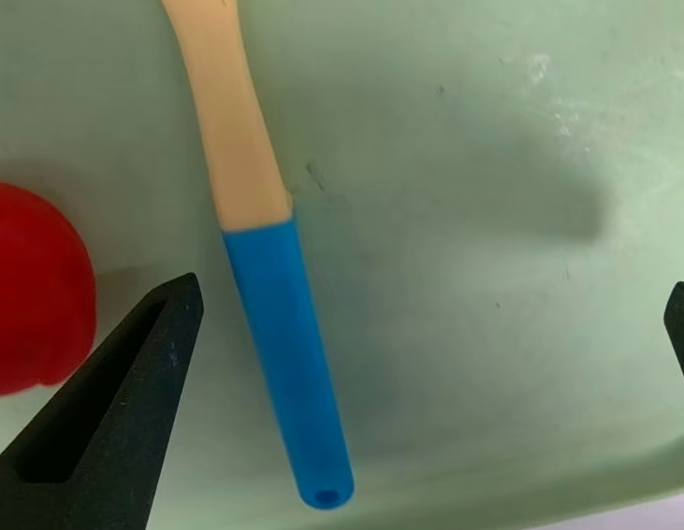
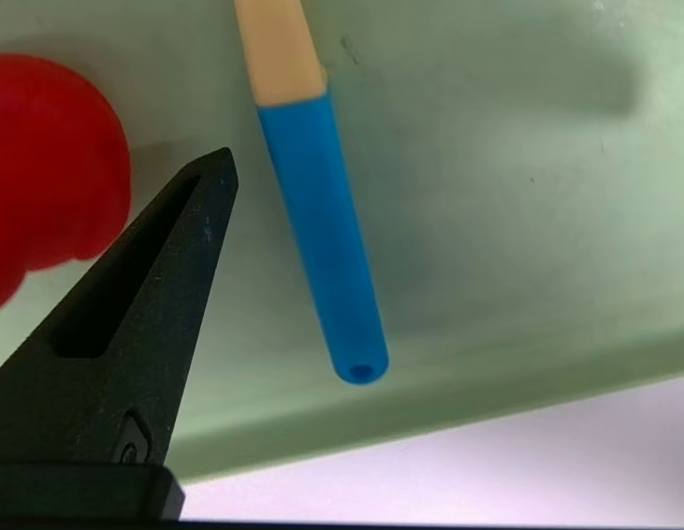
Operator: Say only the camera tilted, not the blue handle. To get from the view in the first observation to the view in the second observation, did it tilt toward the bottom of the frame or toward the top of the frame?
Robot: toward the bottom of the frame
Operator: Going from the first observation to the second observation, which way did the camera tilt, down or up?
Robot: down
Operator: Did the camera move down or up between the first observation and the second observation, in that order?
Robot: down
